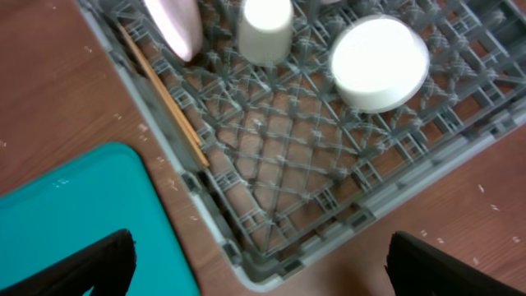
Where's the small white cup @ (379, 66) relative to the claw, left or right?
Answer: right
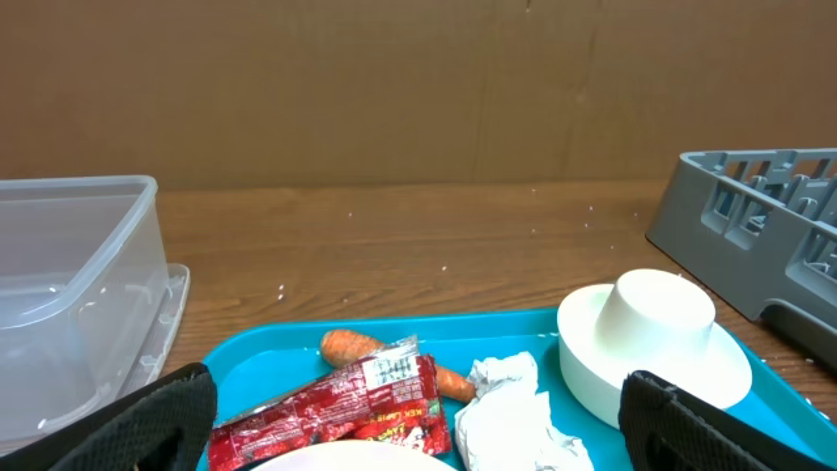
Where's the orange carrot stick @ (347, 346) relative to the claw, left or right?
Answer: left
